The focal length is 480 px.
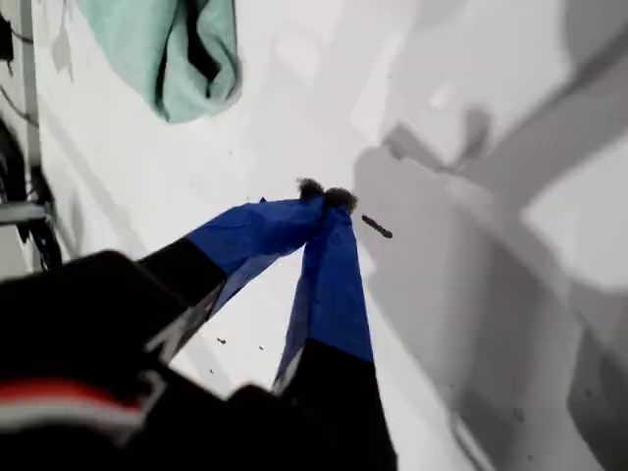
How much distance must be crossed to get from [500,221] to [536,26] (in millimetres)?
57

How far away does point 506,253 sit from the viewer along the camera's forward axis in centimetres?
15.4

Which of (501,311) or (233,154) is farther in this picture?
(233,154)

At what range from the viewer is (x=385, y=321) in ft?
0.64

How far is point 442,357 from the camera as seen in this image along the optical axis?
17.7 centimetres

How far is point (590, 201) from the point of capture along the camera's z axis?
0.13m

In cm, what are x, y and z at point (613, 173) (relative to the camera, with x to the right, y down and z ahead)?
(8.1, -1.7, 12.9)

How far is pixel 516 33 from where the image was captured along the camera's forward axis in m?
0.14

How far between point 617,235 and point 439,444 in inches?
3.96

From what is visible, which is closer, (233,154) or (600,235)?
(600,235)

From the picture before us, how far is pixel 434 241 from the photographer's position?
17.3cm

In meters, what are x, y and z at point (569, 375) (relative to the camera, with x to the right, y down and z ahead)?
(0.078, 0.042, 0.146)

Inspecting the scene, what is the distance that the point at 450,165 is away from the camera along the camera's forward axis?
0.537 ft

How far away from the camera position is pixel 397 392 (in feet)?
0.64

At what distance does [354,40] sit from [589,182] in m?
0.10
